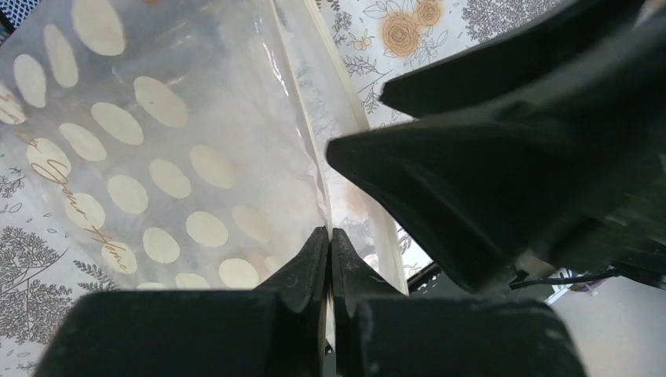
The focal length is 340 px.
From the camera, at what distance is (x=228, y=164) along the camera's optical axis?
314 mm

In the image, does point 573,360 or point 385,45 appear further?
point 385,45

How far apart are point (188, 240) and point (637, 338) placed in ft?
1.97

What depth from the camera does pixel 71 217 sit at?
29.1cm

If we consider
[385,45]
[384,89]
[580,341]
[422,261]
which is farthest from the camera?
[580,341]

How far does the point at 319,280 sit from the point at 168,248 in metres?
0.27

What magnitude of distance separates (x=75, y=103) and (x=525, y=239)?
13.15 inches

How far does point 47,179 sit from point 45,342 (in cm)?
14.5

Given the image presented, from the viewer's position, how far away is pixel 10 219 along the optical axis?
0.921 feet

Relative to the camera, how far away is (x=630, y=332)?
0.46 meters

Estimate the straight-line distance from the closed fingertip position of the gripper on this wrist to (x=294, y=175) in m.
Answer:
0.18

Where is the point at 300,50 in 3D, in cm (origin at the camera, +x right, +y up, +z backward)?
(-3.2, 13.3, -31.6)

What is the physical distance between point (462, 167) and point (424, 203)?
22 mm

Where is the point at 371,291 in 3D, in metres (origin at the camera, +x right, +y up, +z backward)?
(0.009, -0.023, -0.079)

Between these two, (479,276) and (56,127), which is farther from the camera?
(56,127)

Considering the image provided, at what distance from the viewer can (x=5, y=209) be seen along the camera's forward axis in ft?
0.92

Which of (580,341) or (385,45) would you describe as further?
(580,341)

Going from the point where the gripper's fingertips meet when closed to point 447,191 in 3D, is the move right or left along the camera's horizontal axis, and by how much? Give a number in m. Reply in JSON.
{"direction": "right", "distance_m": 0.038}

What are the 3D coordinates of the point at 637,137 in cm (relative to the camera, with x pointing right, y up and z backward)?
(6.2, 1.1, -6.8)

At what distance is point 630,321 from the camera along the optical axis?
0.46 meters

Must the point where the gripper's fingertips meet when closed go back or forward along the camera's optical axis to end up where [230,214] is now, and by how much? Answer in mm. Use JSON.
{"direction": "forward", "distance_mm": 171}

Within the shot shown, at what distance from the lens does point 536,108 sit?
0.261 feet

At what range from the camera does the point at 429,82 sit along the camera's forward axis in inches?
6.40

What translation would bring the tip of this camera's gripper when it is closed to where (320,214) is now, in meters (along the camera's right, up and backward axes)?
(-0.012, -0.004, -0.188)

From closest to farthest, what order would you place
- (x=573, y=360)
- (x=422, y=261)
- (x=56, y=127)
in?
(x=573, y=360)
(x=56, y=127)
(x=422, y=261)

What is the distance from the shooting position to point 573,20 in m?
0.12

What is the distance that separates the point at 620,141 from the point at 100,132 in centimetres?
34.0
